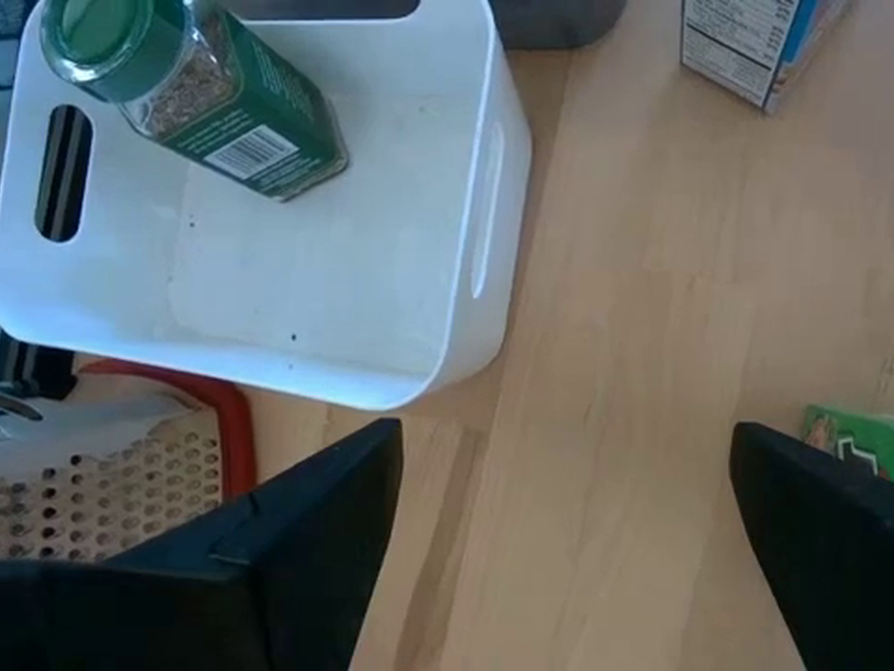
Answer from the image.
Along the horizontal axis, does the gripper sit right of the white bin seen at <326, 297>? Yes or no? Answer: Yes
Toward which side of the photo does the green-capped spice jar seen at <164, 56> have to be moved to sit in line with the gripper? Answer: Right
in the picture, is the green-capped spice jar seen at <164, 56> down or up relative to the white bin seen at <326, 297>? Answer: Up
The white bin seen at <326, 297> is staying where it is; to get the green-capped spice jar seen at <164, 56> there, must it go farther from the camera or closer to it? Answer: Farther
